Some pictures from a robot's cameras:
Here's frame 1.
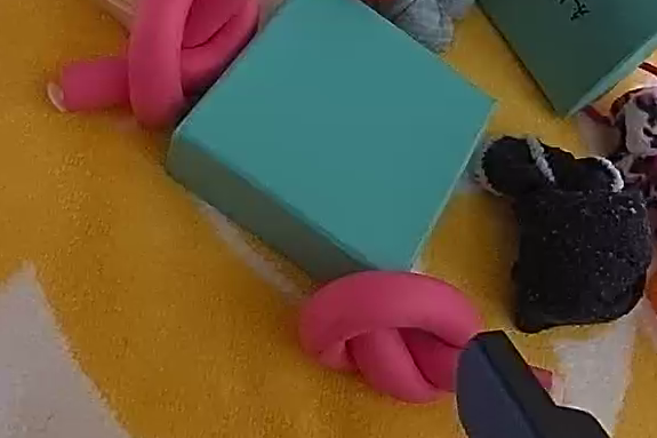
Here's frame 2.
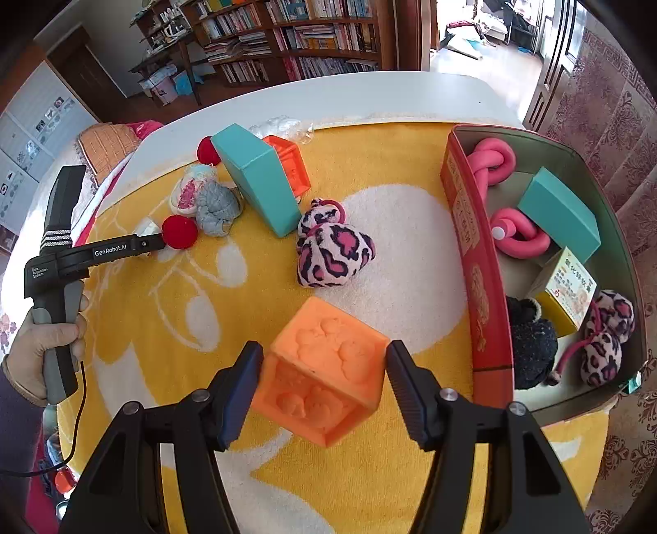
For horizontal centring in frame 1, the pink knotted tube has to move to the right.
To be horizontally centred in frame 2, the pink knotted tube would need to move left.
